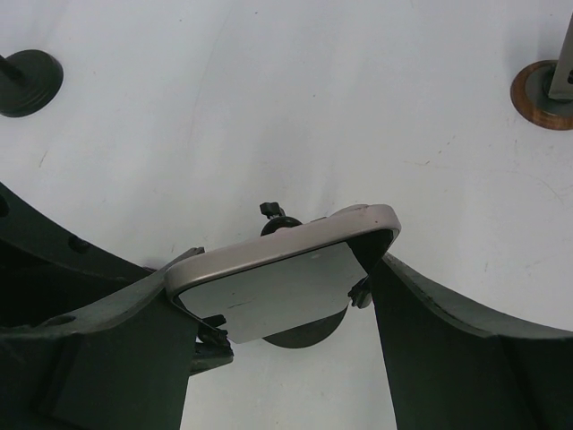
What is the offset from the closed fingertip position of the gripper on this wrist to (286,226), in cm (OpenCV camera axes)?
(-0.1, -1.2, 4.3)

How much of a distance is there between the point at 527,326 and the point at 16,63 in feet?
2.178

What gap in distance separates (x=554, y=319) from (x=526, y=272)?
0.047 metres

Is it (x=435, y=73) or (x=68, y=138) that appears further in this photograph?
(x=68, y=138)

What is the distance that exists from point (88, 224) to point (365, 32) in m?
0.432

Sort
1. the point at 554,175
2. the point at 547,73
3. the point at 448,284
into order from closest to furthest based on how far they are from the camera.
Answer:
the point at 448,284, the point at 554,175, the point at 547,73

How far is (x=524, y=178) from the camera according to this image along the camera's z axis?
372 mm

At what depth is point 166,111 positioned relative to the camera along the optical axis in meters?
0.464

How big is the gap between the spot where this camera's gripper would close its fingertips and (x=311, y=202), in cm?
24.7

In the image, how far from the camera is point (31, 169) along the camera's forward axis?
459 millimetres

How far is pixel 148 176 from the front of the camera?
0.432 meters

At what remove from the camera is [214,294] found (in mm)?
114

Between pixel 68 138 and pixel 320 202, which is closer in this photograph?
pixel 320 202

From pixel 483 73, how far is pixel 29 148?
59.9 cm

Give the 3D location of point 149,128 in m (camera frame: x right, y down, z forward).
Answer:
(-0.185, -0.117, 0.457)

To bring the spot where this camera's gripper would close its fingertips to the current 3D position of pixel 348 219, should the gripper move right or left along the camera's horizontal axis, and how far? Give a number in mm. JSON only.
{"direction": "right", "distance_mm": 18}

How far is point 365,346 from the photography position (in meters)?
0.336

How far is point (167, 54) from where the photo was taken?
19.60 inches

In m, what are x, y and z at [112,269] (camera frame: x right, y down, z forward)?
(-0.074, 0.022, 0.145)

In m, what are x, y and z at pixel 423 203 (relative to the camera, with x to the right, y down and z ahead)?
(0.143, -0.015, 0.377)

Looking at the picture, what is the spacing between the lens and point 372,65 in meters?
0.446

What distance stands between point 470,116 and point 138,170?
1.332ft

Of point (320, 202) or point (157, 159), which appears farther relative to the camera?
point (157, 159)

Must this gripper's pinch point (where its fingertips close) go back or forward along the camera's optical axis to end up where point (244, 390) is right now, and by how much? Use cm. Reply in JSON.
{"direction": "forward", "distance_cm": 18.7}

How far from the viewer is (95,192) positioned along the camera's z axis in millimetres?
435

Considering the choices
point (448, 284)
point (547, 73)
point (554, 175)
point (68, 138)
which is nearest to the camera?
point (448, 284)

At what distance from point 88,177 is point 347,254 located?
43.5 centimetres
